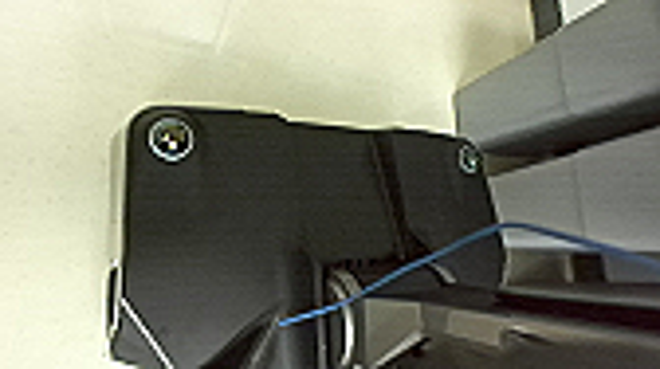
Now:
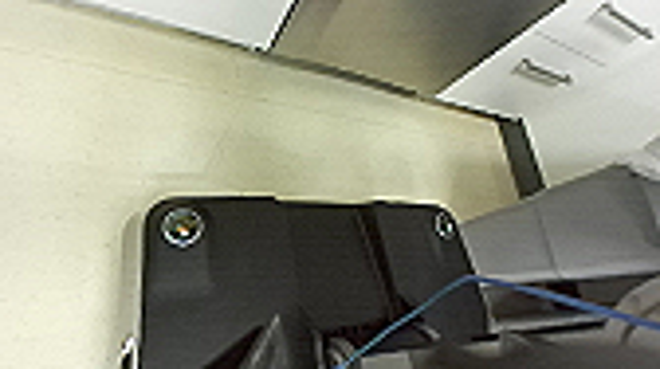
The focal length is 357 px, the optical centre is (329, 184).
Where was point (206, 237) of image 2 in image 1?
[198, 152]
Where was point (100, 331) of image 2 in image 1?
[96, 246]
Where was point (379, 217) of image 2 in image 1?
[395, 147]
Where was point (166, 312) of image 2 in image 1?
[153, 230]
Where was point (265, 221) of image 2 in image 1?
[266, 140]
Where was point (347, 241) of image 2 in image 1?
[358, 170]
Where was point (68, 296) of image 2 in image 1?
[62, 209]
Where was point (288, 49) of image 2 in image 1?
out of view
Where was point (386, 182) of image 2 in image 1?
[407, 112]
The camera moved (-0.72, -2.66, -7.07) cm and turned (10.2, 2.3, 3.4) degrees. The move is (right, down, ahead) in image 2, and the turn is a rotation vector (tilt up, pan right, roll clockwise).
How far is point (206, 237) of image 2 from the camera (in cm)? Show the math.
In image 1: (198, 152)
Lens distortion: small
Corrected for the turn = (198, 152) rotated by (-10.2, -2.3, -3.4) degrees = (181, 224)
Parallax in x = 181 - 206 = -25 px
Pixels from centre = 181 - 329 = -148 px
Depth = (focal length * move right - pixels from centre * move ahead) / parallax = (357 * (-0.72) - (-148) * (-7.07)) / (-25) = (-257.04 - 1046.36) / (-25) = -1303.4 / (-25) = 52.1 cm
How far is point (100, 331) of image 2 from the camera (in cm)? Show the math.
In image 1: (96, 246)
Lens distortion: small
Corrected for the turn = (96, 246) rotated by (-10.2, -2.3, -3.4) degrees = (68, 333)
Parallax in x = 68 - 100 = -32 px
Pixels from centre = 68 - 329 = -261 px
Depth = (focal length * move right - pixels from centre * move ahead) / parallax = (357 * (-0.72) - (-261) * (-7.07)) / (-32) = (-257.04 - 1845.27) / (-32) = -2102.31 / (-32) = 65.7 cm
